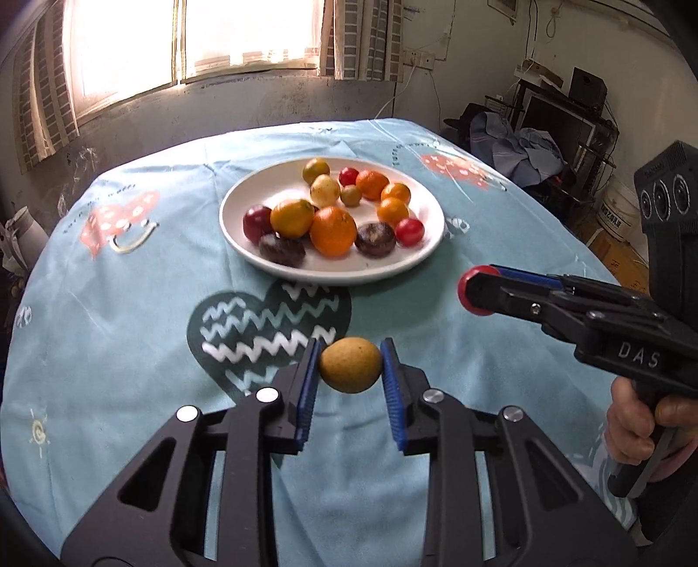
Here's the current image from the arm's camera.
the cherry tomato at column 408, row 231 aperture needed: 3 centimetres.
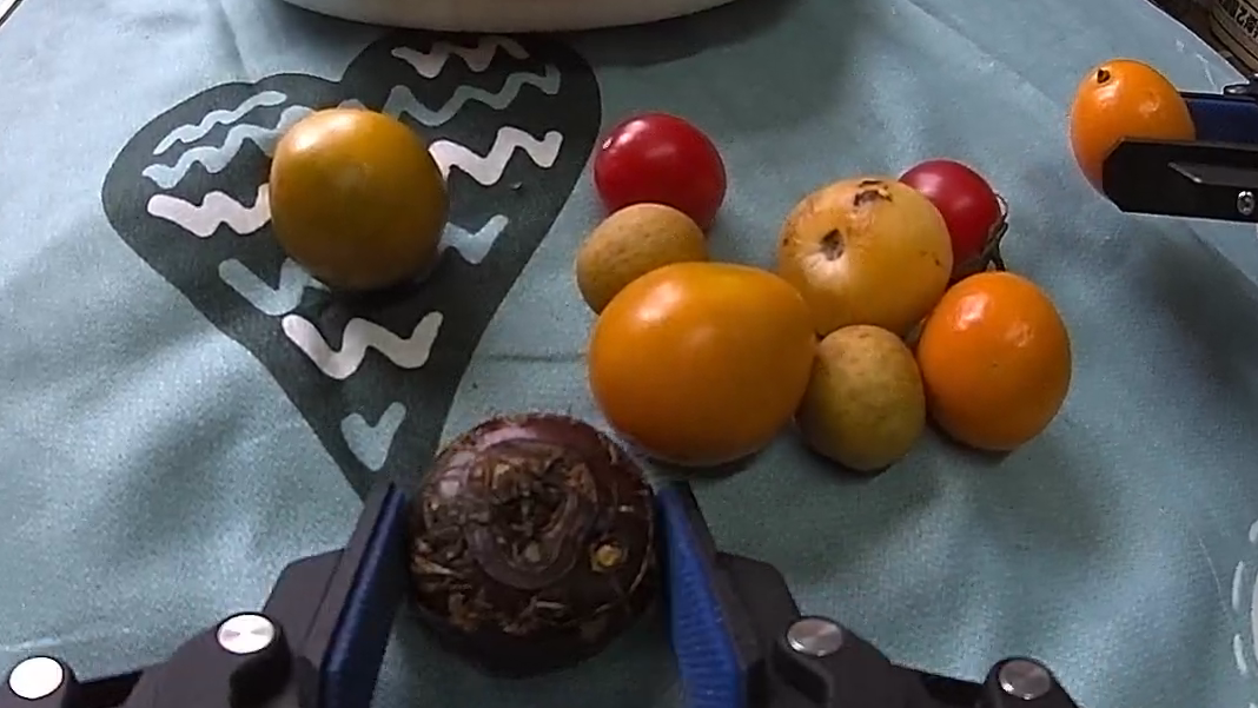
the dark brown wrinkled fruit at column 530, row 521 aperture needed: 4 centimetres.
